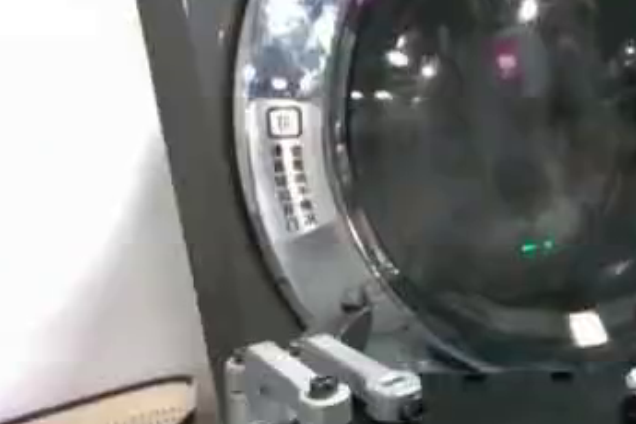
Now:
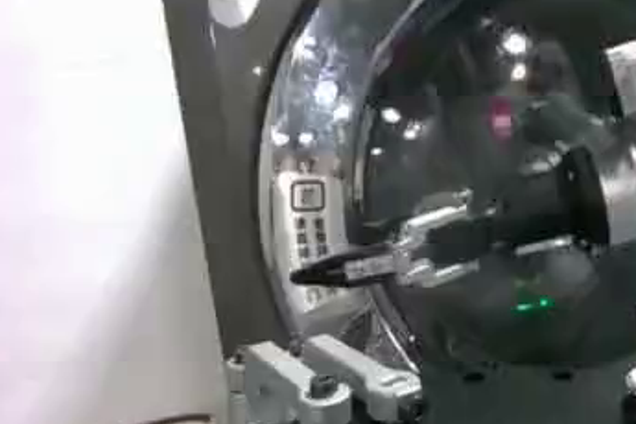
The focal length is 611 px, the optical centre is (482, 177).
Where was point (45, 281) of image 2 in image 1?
[15, 243]
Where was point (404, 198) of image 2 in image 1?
[389, 134]
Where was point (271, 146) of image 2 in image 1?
[245, 75]
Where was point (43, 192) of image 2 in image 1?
[9, 150]
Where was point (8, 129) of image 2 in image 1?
out of view
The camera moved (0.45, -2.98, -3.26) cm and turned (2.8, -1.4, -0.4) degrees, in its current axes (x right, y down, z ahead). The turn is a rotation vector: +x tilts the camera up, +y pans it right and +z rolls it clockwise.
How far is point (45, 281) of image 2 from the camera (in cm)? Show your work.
In image 1: (15, 243)
Lens distortion: too large to triangulate
Depth ≈ 119.2 cm
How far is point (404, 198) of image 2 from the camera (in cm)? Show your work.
In image 1: (389, 134)
Lens distortion: small
With the camera's turn undone = (389, 134) rotated by (-2.8, 1.4, 0.4) degrees = (405, 163)
Disparity in y = 163 − 198 = -35 px
Pixels from centre = 163 − 177 = -14 px
Depth = (focal length × move down − pixels from centre × move ahead) ÷ disparity = (611 × (-2.98) − (-14) × (-3.26)) ÷ (-35) = (-1820.78 − 45.64) ÷ (-35) = -1866.42 ÷ (-35) = 53.3 cm
